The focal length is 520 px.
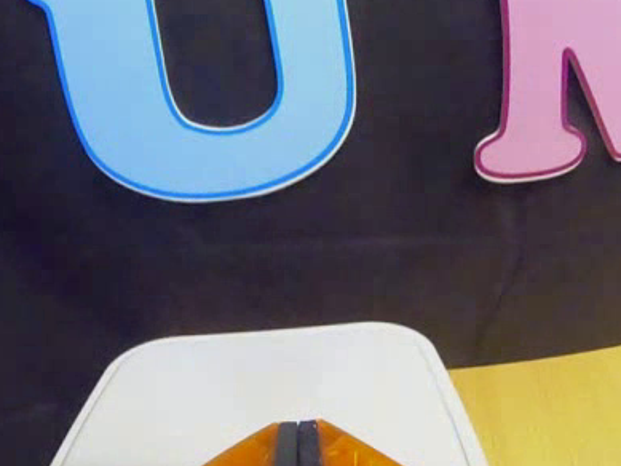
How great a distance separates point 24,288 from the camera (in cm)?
60.6

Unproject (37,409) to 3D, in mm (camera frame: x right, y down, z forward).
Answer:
(-427, 335, 690)

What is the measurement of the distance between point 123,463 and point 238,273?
361 millimetres

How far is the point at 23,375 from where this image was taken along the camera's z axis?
66.5cm

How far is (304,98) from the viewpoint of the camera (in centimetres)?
44.9

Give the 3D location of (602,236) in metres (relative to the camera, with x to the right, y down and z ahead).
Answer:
(0.334, 0.015, 0.519)

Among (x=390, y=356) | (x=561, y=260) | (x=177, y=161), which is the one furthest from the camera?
(x=561, y=260)

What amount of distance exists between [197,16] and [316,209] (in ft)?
0.80

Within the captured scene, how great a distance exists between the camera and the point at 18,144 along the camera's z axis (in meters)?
0.49

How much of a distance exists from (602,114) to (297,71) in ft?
1.00

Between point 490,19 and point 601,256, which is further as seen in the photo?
point 601,256

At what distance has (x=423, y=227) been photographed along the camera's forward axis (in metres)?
0.52

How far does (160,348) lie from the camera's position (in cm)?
31.7

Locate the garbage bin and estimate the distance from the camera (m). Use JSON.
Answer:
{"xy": [233, 394], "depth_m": 0.268}

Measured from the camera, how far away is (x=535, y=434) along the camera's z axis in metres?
0.53

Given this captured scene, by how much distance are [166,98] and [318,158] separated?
6.24 inches

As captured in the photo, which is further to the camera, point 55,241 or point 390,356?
point 55,241

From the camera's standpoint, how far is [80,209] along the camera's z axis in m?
0.53
